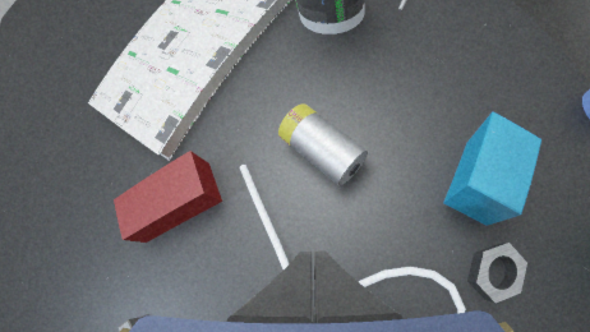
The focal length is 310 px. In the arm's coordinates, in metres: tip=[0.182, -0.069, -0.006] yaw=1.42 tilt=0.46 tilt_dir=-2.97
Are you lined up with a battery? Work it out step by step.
Battery: at (322, 143)
Going straight down, the gripper lands at: (327, 258)
Offset right in the image ≈ 0.001 m
Offset up in the image ≈ 0.077 m
Image right, in the arm's axes = (cos(yaw), sin(yaw)) = (cos(1.42), sin(1.42)) = (0.150, 0.989)
Image up, in the arm's axes = (-sin(yaw), cos(yaw)) = (-0.989, 0.150)
Move = offset right × image right + offset up × image up = 0.001 × (0.150, 0.989) + 0.077 × (-0.989, 0.150) = (-0.076, 0.013) m
Target = tip + move = (0.182, -0.069) + (-0.076, 0.013) = (0.106, -0.056) m
Distance to move = √((-0.076)² + 0.013²) = 0.077 m
Lined up (within 0.02 m)? 0.077 ≥ 0.02, so no
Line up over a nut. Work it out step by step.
Nut: at (510, 276)
Going straight down, the gripper lands at: (327, 258)
Offset right in the image ≈ 0.140 m
Offset up in the image ≈ -0.021 m
Image right, in the arm's axes = (cos(yaw), sin(yaw)) = (cos(1.42), sin(1.42)) = (0.150, 0.989)
Image up, in the arm's axes = (-sin(yaw), cos(yaw)) = (-0.989, 0.150)
Move = offset right × image right + offset up × image up = 0.140 × (0.150, 0.989) + (-0.021) × (-0.989, 0.150) = (0.042, 0.135) m
Target = tip + move = (0.182, -0.069) + (0.042, 0.135) = (0.224, 0.066) m
Distance to move = √(0.042² + 0.135²) = 0.141 m
Already lined up (within 0.02 m)? 0.141 ≥ 0.02, so no
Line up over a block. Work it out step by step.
Block: at (494, 171)
Going straight down, the gripper lands at: (327, 258)
Offset right in the image ≈ 0.109 m
Offset up in the image ≈ 0.046 m
Image right, in the arm's axes = (cos(yaw), sin(yaw)) = (cos(1.42), sin(1.42)) = (0.150, 0.989)
Image up, in the arm's axes = (-sin(yaw), cos(yaw)) = (-0.989, 0.150)
Move = offset right × image right + offset up × image up = 0.109 × (0.150, 0.989) + 0.046 × (-0.989, 0.150) = (-0.029, 0.115) m
Target = tip + move = (0.182, -0.069) + (-0.029, 0.115) = (0.153, 0.046) m
Distance to move = √((-0.029)² + 0.115²) = 0.119 m
Already lined up (within 0.02 m)? 0.119 ≥ 0.02, so no
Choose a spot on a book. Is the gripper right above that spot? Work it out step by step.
Book: at (187, 56)
Going straight down, the gripper lands at: (327, 258)
Offset right in the image ≈ -0.132 m
Offset up in the image ≈ 0.192 m
Image right, in the arm's axes = (cos(yaw), sin(yaw)) = (cos(1.42), sin(1.42)) = (0.150, 0.989)
Image up, in the arm's axes = (-sin(yaw), cos(yaw)) = (-0.989, 0.150)
Move = offset right × image right + offset up × image up = -0.132 × (0.150, 0.989) + 0.192 × (-0.989, 0.150) = (-0.210, -0.102) m
Target = tip + move = (0.182, -0.069) + (-0.210, -0.102) = (-0.028, -0.171) m
Distance to move = √((-0.210)² + (-0.102)²) = 0.233 m
Lined up (within 0.02 m)? 0.233 ≥ 0.02, so no
